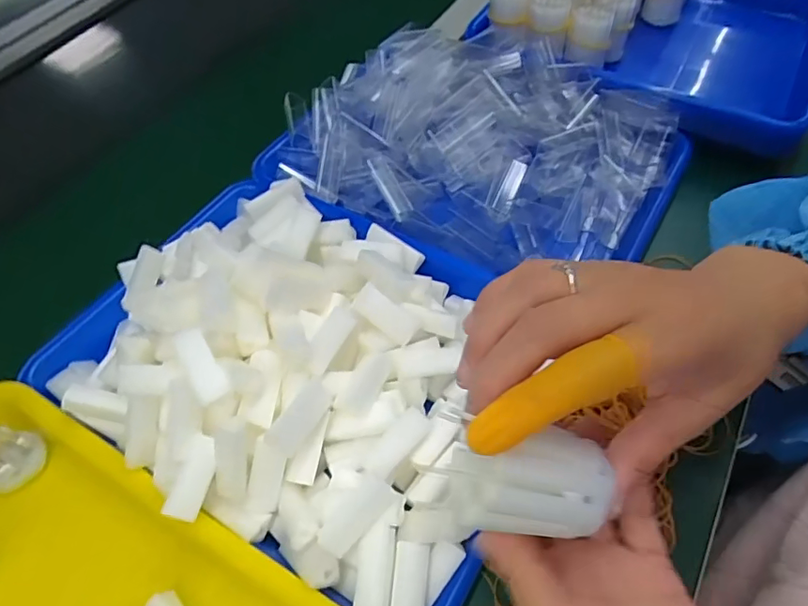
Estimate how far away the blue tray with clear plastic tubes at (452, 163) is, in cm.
46.3
